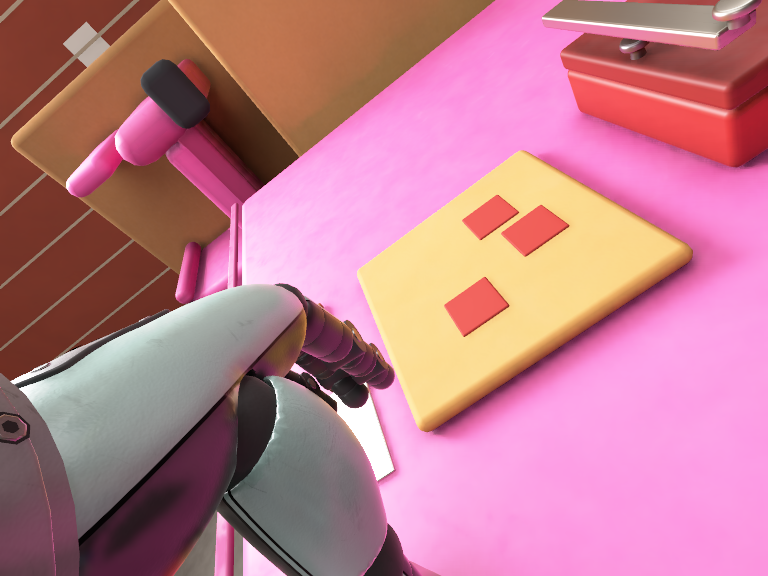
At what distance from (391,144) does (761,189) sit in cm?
56.2

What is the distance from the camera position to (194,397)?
7.2 centimetres

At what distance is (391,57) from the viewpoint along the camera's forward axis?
3.741 feet

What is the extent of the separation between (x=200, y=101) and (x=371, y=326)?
856mm

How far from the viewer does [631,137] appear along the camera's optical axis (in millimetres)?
466

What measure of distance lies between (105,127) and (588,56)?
4.690 feet

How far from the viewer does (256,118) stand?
4.790 ft

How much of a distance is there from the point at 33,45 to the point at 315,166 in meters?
1.569

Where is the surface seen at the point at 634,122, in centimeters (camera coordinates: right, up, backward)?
(25.6, 16.9, -45.0)

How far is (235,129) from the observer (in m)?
1.462

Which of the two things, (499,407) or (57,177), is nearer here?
(499,407)

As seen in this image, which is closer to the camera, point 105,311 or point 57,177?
point 57,177

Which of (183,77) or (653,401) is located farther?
(183,77)

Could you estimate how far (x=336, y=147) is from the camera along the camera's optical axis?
94.6cm

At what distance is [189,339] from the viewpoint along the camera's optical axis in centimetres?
8.3

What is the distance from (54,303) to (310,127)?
1.928 m

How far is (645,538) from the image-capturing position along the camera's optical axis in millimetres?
255

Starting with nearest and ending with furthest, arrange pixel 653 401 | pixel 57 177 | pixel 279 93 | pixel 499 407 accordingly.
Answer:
pixel 653 401 < pixel 499 407 < pixel 279 93 < pixel 57 177

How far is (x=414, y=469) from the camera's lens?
0.365 m

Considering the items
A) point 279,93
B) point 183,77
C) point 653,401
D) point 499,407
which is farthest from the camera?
point 279,93

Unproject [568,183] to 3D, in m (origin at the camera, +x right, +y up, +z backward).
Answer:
(0.188, 0.107, -0.449)

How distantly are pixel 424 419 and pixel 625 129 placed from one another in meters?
0.380

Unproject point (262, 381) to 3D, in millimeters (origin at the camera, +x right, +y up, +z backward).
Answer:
(-26, -20, -95)
